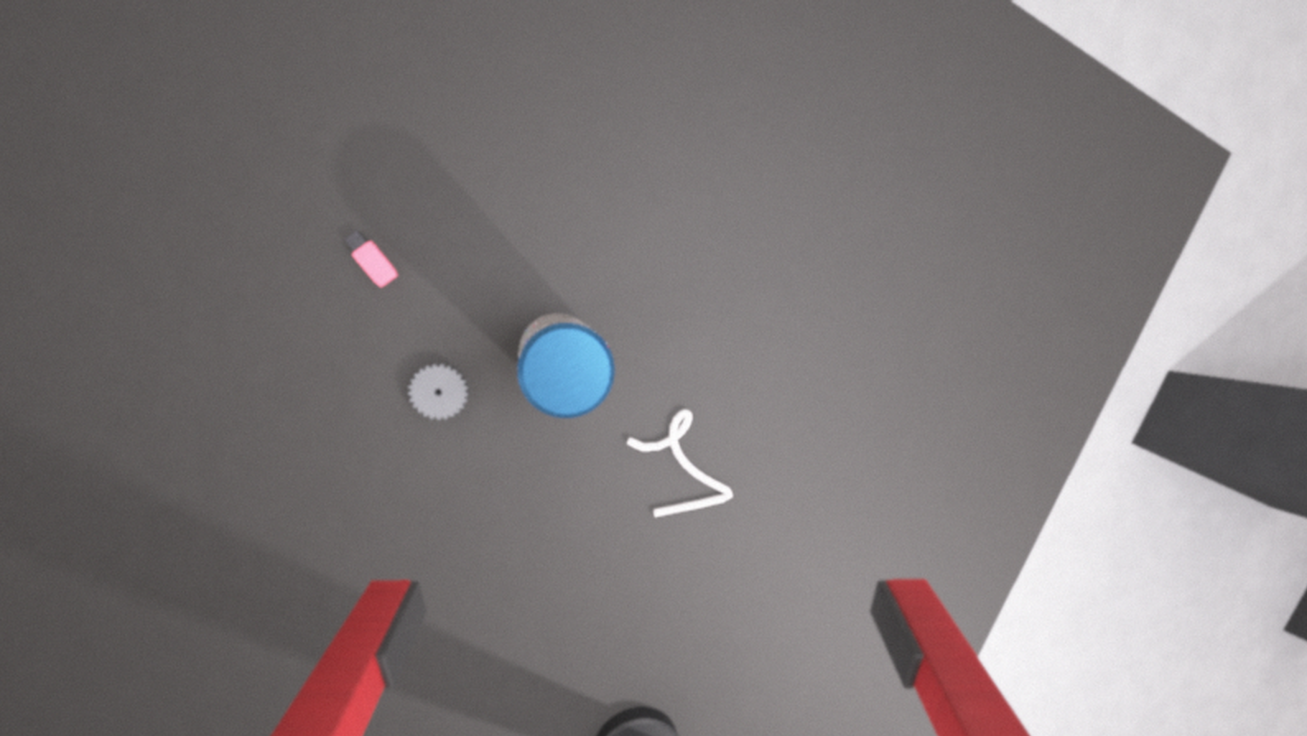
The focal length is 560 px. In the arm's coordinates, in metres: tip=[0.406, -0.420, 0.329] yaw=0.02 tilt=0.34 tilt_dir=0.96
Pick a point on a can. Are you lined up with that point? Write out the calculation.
Can: at (563, 366)
Where the gripper would land: (566, 386)
Error right in the image ≈ -0.001 m
Error up in the image ≈ 0.014 m
Image right, in the arm's axes = (cos(yaw), sin(yaw)) = (cos(0.02), sin(0.02)) = (1.000, 0.020)
Image up, in the arm's axes = (-sin(yaw), cos(yaw)) = (-0.020, 1.000)
Move = error right · image right + error up · image up = -0.001 · (1.000, 0.020) + 0.014 · (-0.020, 1.000) = (-0.001, 0.014) m
New position = tip + move = (0.406, -0.420) + (-0.001, 0.014) = (0.405, -0.406) m
Length of the move = √((-0.001)² + 0.014²) = 0.014 m
Lined up (within 0.02 m)? 0.014 < 0.02, so yes
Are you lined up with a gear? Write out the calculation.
Gear: at (432, 397)
Where the gripper would land: (566, 386)
Error right in the image ≈ -0.106 m
Error up in the image ≈ -0.025 m
Image right, in the arm's axes = (cos(yaw), sin(yaw)) = (cos(0.02), sin(0.02)) = (1.000, 0.020)
Image up, in the arm's axes = (-sin(yaw), cos(yaw)) = (-0.020, 1.000)
Move = error right · image right + error up · image up = -0.106 · (1.000, 0.020) + (-0.025) · (-0.020, 1.000) = (-0.105, -0.027) m
New position = tip + move = (0.406, -0.420) + (-0.105, -0.027) = (0.301, -0.447) m
Length of the move = √((-0.105)² + (-0.027)²) = 0.108 m
Lined up (within 0.02 m)? 0.108 ≥ 0.02, so no
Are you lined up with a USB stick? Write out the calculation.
USB stick: at (371, 259)
Where the gripper would land: (566, 386)
Error right in the image ≈ -0.142 m
Error up in the image ≈ 0.089 m
Image right, in the arm's axes = (cos(yaw), sin(yaw)) = (cos(0.02), sin(0.02)) = (1.000, 0.020)
Image up, in the arm's axes = (-sin(yaw), cos(yaw)) = (-0.020, 1.000)
Move = error right · image right + error up · image up = -0.142 · (1.000, 0.020) + 0.089 · (-0.020, 1.000) = (-0.144, 0.086) m
New position = tip + move = (0.406, -0.420) + (-0.144, 0.086) = (0.262, -0.334) m
Length of the move = √((-0.144)² + 0.086²) = 0.168 m
Lined up (within 0.02 m)? 0.168 ≥ 0.02, so no
